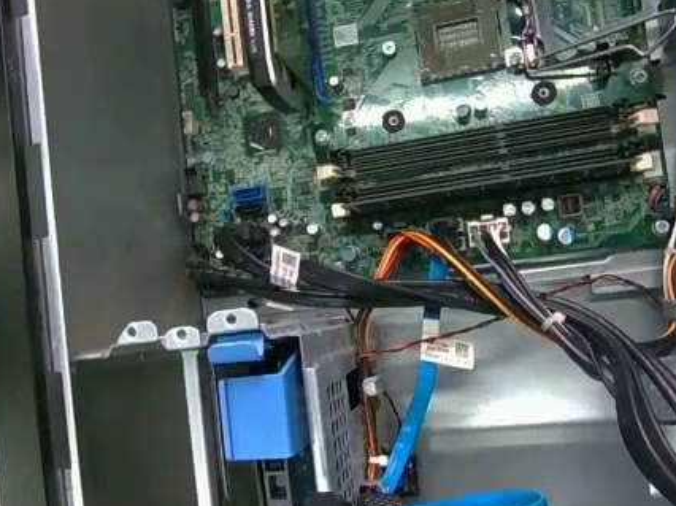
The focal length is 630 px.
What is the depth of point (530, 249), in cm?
30.9
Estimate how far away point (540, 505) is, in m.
0.181
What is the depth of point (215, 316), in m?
0.203
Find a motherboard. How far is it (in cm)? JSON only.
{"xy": [424, 59], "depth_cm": 32.6}
